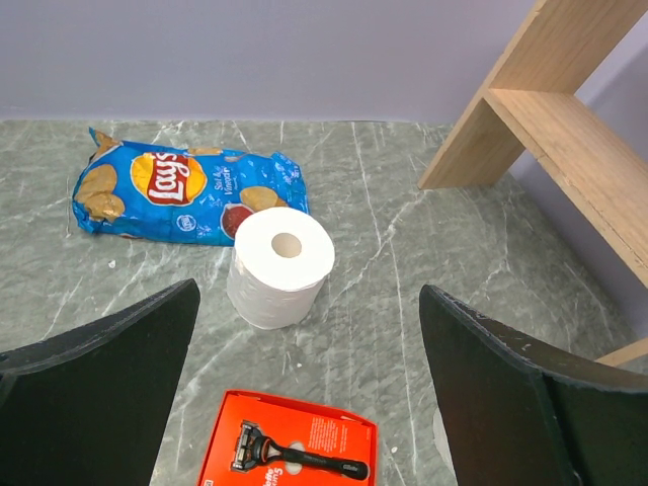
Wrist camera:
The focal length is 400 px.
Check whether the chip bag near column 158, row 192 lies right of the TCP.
nope
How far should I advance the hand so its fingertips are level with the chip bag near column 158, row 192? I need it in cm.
29.6 centimeters
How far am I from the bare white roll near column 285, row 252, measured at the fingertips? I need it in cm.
30.9 centimeters
